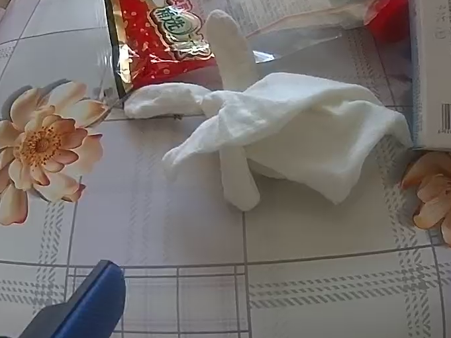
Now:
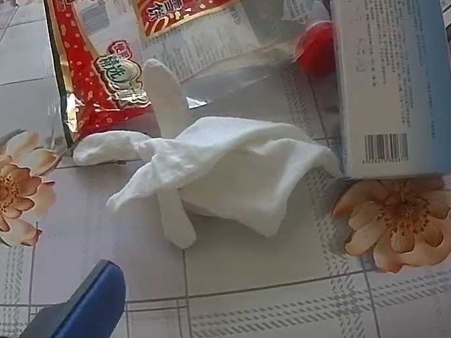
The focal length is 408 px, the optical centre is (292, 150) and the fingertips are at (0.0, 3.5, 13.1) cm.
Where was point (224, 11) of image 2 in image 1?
out of view
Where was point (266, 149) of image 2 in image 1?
[342, 110]
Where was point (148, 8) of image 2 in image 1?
out of view
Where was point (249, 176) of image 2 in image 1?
[320, 138]
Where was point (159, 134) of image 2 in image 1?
[223, 88]
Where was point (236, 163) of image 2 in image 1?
[308, 122]
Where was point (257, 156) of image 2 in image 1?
[332, 116]
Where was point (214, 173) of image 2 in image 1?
[285, 131]
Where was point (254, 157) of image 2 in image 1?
[329, 117]
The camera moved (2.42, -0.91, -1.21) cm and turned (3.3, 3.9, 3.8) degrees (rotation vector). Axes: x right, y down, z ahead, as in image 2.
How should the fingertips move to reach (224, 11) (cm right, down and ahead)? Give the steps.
In image 1: out of view, so can't triangulate
Depth: about 29.5 cm
Right of the camera: about -5.2 cm
Down from the camera: about -10.6 cm
From the fingertips = (right, down, depth) - fingertips = (-5.2, -10.6, 29.5) - (0.0, 3.5, 13.1) = (-5.2, -14.1, 16.4) cm
Between the fingers? no
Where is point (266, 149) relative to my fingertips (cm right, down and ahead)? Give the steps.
In image 1: (342, 110)
Lens distortion: small
Corrected for the turn = (342, 110) rotated by (-3.3, -3.9, -3.8) degrees = (312, 131)
Parallax in x = 312 - 266 = 46 px
Pixels from centre = 312 - 292 = 20 px
Depth = (focal length * move right - pixels from centre * move ahead) / parallax = (408 * 2.42 - 20 * (-1.21)) / 46 = (987.36 - (-24.2)) / 46 = 1011.56 / 46 = 22.0 cm
Right of the camera = (x - centre x) * depth / focal length = (266 - 292) * 22.0 / 408 = -1.4 cm
Down from the camera = (y - centre y) * depth / focal length = (149 - 150) * 22.0 / 408 = -0.1 cm
From the fingertips = (right, down, depth) - fingertips = (-1.4, -0.1, 22.0) - (0.0, 3.5, 13.1) = (-1.4, -3.6, 8.9) cm
Between the fingers? no
